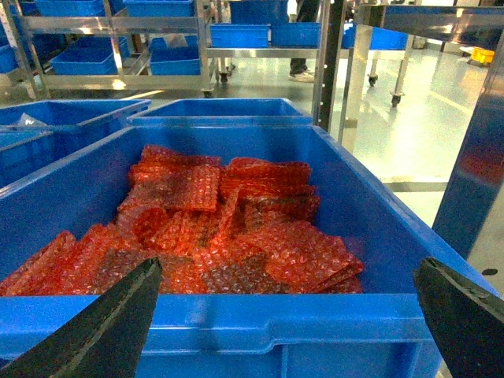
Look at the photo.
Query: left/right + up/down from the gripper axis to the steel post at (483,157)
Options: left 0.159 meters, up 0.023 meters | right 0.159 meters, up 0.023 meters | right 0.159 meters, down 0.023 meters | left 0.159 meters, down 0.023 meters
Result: right 0.159 meters, down 0.023 meters
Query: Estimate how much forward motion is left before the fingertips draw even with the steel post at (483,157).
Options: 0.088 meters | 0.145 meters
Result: 0.145 meters
